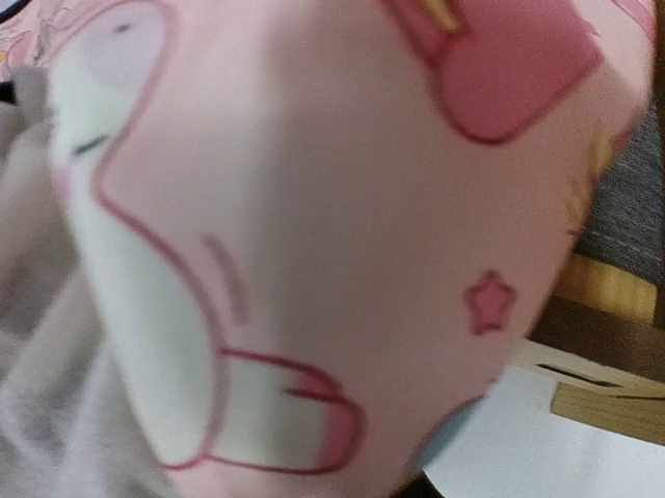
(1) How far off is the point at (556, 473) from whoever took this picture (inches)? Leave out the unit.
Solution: 4.4
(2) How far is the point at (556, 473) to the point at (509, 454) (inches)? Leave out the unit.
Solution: 1.0
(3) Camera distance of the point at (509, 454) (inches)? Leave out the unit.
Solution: 4.8
